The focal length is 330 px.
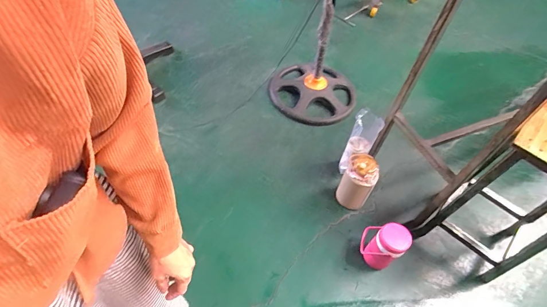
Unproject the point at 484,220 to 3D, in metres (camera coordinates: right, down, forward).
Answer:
(0.934, 0.295, 1.456)

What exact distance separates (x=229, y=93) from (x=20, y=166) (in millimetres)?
1752

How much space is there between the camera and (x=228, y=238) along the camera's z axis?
53.38 inches

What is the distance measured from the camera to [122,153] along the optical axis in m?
0.426

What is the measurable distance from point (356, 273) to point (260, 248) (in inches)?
15.24

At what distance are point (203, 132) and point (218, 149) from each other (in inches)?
5.22

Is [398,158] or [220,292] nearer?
[220,292]

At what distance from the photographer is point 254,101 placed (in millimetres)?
1806

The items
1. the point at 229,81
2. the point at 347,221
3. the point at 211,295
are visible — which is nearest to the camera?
the point at 211,295

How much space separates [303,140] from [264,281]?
2.339ft

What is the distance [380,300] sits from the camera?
48.56 inches

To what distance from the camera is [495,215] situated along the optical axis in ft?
4.731

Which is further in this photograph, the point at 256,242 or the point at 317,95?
the point at 317,95

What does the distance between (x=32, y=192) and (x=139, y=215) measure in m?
0.253

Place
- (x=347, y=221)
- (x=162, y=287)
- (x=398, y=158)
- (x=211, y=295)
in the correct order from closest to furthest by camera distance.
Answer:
(x=162, y=287) → (x=211, y=295) → (x=347, y=221) → (x=398, y=158)

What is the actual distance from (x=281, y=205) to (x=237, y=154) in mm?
345

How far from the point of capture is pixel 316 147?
5.334 ft

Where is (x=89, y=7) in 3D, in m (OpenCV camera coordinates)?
(-0.125, -0.099, 0.224)

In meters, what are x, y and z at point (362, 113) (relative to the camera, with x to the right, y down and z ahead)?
(0.388, -0.176, 1.434)

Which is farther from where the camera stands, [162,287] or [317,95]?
[317,95]

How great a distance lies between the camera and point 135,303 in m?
0.632

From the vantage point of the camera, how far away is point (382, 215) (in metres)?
1.493

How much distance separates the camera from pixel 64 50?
0.204m
